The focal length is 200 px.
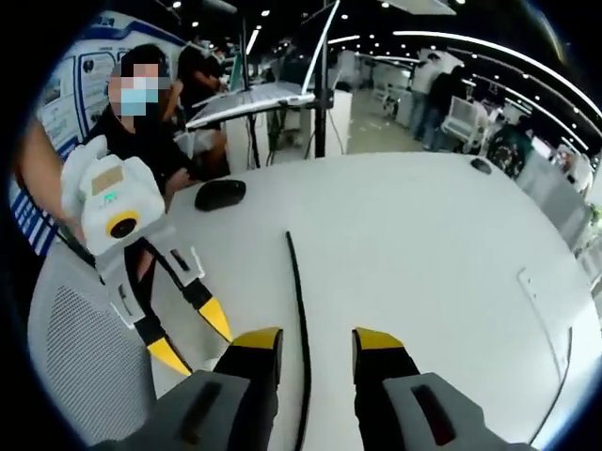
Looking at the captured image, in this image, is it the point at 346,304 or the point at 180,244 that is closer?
the point at 180,244

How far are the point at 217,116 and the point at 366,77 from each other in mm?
4939

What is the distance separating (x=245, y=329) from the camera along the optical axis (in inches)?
7.42

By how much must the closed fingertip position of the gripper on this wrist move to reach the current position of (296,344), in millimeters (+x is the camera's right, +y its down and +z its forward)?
(-17, 51, 54)

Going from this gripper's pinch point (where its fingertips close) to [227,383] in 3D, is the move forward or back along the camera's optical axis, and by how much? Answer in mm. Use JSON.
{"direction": "back", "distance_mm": 75}

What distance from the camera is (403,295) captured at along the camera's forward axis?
21.5 cm

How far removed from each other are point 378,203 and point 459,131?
2669 millimetres

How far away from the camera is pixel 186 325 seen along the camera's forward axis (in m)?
0.184

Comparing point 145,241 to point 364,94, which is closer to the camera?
point 145,241

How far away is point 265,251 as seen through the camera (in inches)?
10.30

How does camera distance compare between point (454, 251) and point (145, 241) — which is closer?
point (145, 241)

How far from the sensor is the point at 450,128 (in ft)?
6.203

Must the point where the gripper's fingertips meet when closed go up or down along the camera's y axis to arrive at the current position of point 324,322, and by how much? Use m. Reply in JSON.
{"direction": "down", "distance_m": 0.033}

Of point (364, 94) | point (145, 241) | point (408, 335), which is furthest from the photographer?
point (364, 94)

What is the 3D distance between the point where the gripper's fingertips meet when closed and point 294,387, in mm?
90

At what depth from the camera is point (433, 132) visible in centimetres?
229.6

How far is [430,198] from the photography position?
352mm

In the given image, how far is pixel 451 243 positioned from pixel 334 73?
2.434 metres

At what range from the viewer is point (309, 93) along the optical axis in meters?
0.337

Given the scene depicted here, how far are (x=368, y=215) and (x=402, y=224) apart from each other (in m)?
0.059

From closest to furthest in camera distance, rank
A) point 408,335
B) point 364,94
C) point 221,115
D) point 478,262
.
point 408,335, point 478,262, point 221,115, point 364,94

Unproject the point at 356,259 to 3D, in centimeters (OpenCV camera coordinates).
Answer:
(6.0, 3.4, 25.3)

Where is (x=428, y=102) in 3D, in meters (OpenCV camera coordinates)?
(1.837, -2.031, 2.177)

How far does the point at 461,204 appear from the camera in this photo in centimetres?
34.6

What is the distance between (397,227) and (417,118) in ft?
10.952

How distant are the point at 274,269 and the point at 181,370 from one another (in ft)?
0.539

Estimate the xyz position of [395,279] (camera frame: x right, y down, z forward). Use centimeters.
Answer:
(10.8, 5.8, 23.1)
